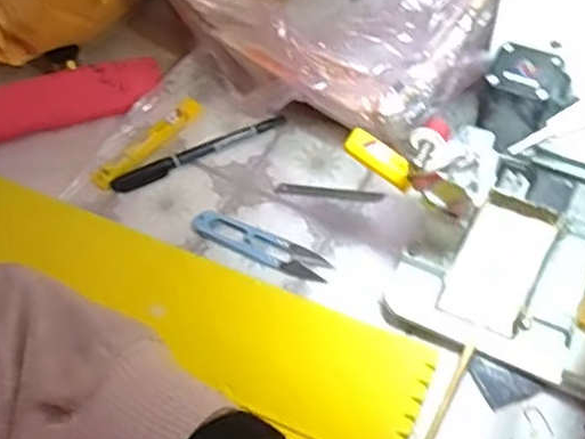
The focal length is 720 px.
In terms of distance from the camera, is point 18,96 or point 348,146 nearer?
point 348,146

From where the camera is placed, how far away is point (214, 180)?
1.782 ft

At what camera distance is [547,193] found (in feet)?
1.561

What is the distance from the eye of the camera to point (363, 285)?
1.577ft

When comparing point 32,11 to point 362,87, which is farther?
point 32,11

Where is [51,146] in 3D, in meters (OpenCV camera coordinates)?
(-0.189, -0.057, 0.574)

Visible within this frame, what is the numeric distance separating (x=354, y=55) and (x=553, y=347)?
0.748 feet

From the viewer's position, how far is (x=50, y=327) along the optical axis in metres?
0.312

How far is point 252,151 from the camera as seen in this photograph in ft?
1.825

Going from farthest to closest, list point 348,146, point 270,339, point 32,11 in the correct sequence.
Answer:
1. point 32,11
2. point 270,339
3. point 348,146

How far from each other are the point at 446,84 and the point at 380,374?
0.189 meters

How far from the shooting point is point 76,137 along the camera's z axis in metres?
0.575

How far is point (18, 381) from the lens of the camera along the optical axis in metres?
0.294

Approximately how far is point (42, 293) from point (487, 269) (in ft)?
0.981

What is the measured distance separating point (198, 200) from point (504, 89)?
0.230m

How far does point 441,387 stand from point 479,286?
0.298ft

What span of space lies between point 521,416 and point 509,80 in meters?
0.203

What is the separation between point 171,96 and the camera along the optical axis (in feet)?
1.916

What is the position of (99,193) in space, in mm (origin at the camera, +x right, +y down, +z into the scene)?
(-143, -19, 543)

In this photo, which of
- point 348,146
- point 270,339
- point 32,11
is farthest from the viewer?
point 32,11

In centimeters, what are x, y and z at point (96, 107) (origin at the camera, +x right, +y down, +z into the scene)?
(-15.6, -8.9, 58.4)

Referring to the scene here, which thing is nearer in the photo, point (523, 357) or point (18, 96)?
point (523, 357)

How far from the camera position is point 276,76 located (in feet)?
1.644
